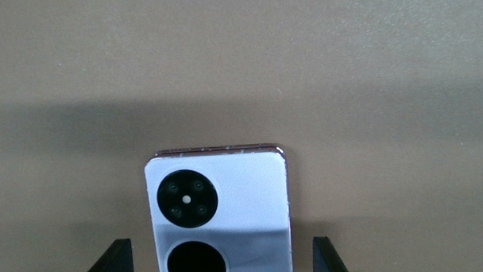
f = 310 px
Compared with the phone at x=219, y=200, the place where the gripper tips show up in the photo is lower.
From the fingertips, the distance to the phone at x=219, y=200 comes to 1.1 inches.
